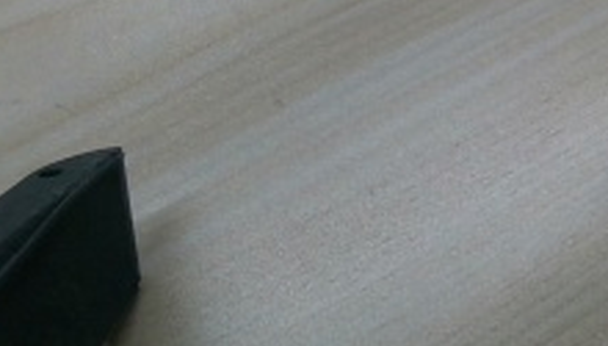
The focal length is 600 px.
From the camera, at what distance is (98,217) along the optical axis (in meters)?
0.088

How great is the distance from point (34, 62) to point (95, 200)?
8.1 cm

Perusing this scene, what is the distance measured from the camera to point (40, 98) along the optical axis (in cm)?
14.8

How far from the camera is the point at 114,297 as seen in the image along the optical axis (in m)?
0.095

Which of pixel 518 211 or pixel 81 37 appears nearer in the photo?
pixel 518 211

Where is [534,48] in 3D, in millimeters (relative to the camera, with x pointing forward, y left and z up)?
(138, -56, 30)

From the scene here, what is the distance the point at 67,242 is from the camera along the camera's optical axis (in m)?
0.081

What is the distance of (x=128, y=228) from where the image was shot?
0.321ft

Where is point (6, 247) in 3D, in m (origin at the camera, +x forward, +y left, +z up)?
(0.072, 0.033, -0.008)

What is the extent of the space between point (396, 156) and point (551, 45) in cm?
4.8

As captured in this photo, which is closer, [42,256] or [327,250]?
[42,256]

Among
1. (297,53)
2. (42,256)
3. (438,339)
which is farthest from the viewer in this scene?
(297,53)

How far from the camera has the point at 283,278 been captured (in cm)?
12.5

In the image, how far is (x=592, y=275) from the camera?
0.117 m

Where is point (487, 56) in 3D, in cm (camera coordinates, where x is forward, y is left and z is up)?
(13.8, -4.4, 2.8)

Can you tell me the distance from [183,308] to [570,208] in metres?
0.082

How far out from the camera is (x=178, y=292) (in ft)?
0.415

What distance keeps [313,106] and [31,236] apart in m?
0.076

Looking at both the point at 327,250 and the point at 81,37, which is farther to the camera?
the point at 81,37

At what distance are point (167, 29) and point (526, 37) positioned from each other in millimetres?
89

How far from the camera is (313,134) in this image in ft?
0.446

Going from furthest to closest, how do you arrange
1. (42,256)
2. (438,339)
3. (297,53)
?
(297,53) → (438,339) → (42,256)
